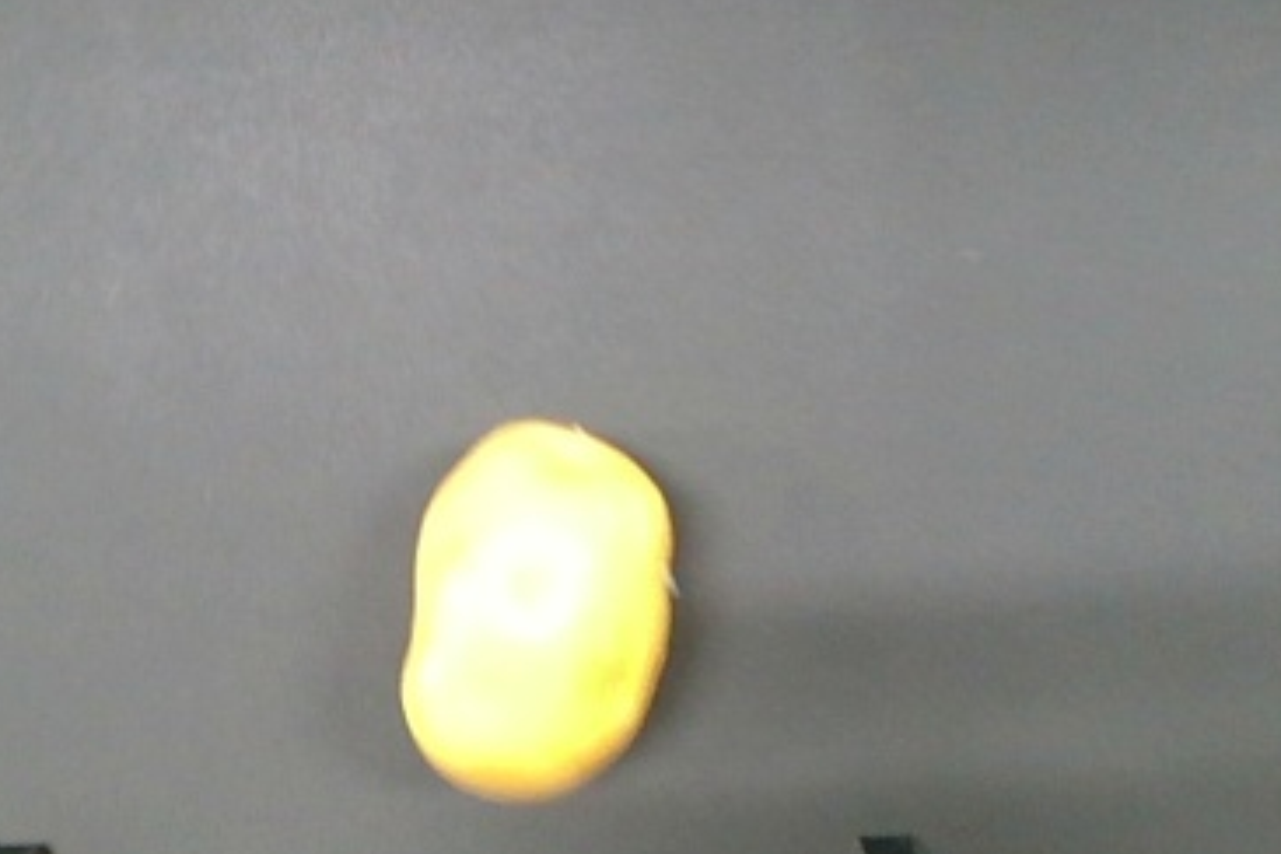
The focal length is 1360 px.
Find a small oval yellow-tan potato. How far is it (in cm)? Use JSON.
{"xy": [547, 540], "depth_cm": 33.1}
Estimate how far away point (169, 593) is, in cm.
38.4
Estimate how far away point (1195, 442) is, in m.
0.365
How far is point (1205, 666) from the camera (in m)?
0.367
